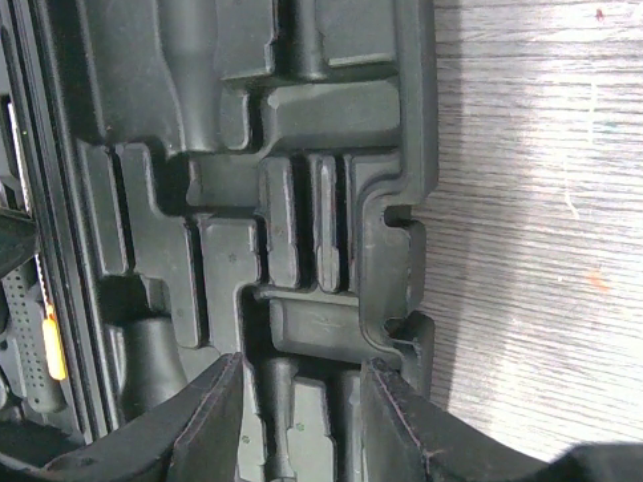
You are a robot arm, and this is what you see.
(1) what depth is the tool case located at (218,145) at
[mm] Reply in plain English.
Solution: 187 mm, roughly.
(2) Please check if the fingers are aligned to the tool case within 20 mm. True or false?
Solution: false
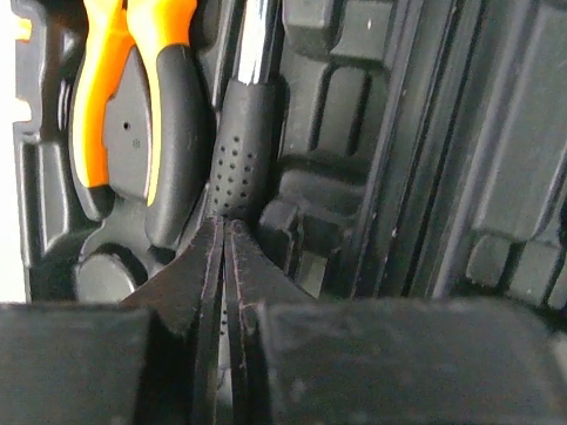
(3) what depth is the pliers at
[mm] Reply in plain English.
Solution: 145 mm, roughly.
